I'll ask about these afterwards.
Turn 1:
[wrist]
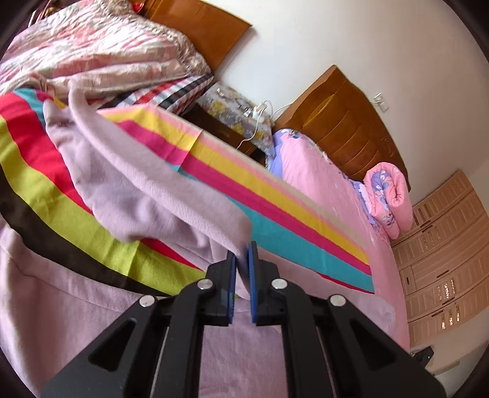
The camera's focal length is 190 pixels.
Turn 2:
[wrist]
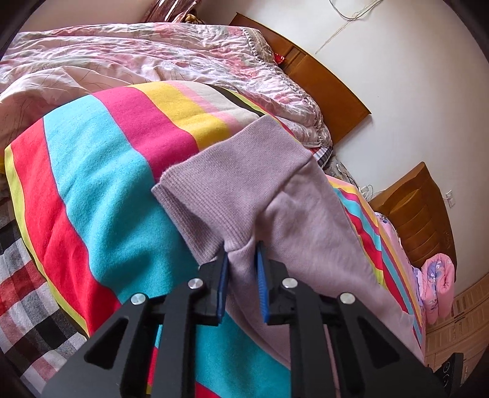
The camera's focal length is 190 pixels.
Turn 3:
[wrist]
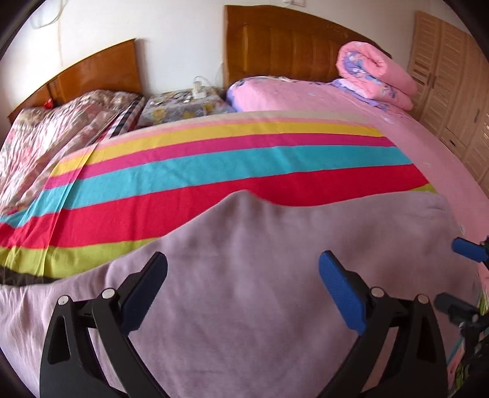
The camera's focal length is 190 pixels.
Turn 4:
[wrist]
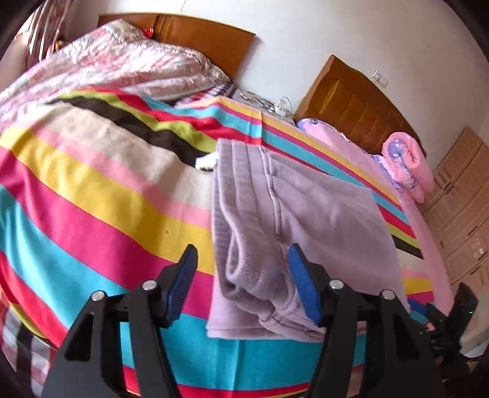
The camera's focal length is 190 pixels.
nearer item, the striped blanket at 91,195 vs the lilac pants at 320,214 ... The striped blanket.
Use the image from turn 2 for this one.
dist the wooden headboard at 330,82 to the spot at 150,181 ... 1584 millimeters.
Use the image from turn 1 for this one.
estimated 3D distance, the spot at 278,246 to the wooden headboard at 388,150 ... 1768 millimeters.
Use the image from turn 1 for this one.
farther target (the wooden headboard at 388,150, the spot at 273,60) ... The wooden headboard at 388,150.
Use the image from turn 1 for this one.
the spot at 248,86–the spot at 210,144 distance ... 1154 millimeters.
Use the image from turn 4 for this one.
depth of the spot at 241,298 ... 115 millimeters.
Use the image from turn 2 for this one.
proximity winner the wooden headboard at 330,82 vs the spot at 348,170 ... The wooden headboard at 330,82.
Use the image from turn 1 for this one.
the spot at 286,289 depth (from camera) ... 72 millimeters.
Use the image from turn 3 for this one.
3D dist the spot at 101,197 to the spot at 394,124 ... 1311 millimeters.
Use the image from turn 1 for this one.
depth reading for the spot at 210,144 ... 341 millimeters.
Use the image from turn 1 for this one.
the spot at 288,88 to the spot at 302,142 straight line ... 490 millimeters.
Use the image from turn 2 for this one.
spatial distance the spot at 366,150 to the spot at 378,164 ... 158 millimeters.
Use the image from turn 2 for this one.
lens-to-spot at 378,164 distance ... 1293 millimeters.
